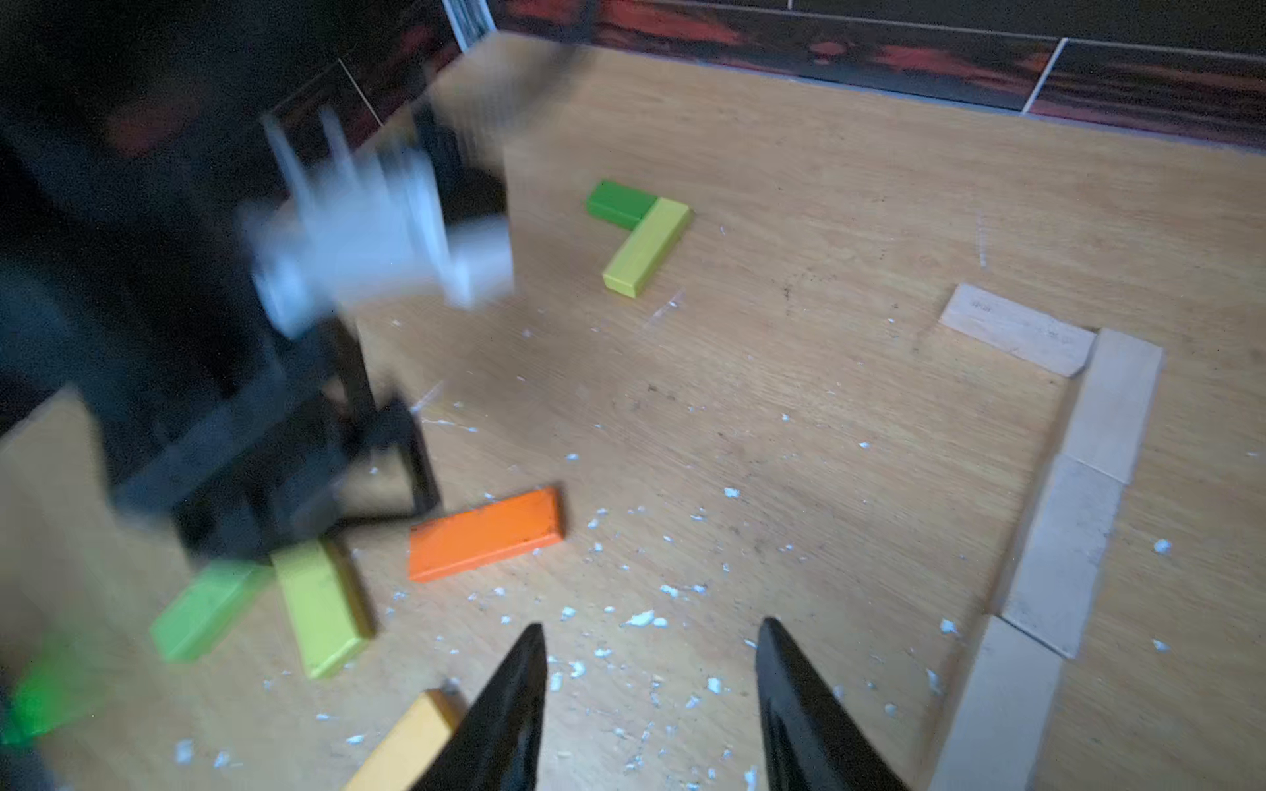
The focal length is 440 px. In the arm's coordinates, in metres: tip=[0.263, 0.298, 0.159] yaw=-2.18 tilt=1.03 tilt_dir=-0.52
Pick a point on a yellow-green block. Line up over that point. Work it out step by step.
Yellow-green block: pixel (647, 246)
Spot straight below the gripper: (687, 669)
Gap right in the picture: about -0.016 m
Gap up in the picture: about 0.267 m
Picture right, in the arm's axes = (cos(yaw), sin(yaw)) = (cos(-2.18), sin(-2.18)) = (-0.572, -0.820)
Picture up, in the arm's axes = (-sin(yaw), cos(yaw)) = (0.820, -0.572)
Move = gap right * picture right + gap up * picture up = -0.016 * (-0.572, -0.820) + 0.267 * (0.820, -0.572) = (0.228, -0.140) m
Goal = tip + move = (0.263, 0.298) + (0.228, -0.140) = (0.491, 0.158) m
Distance to move = sqrt(0.228^2 + (-0.140)^2) = 0.268 m
Lined up before moving (within 0.02 m)? 0.268 >= 0.02, so no
